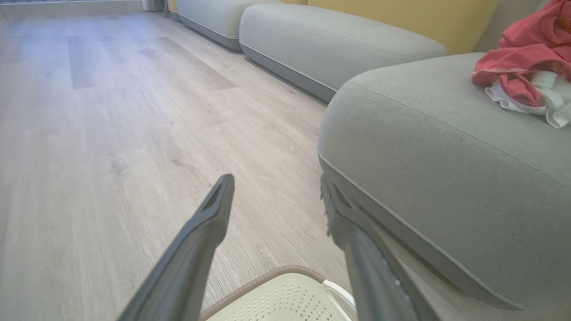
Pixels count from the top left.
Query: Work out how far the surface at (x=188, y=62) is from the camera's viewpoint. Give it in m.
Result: 1.478m
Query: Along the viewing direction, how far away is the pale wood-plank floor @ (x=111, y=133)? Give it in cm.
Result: 79.9cm
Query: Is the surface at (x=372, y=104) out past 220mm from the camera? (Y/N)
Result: Y
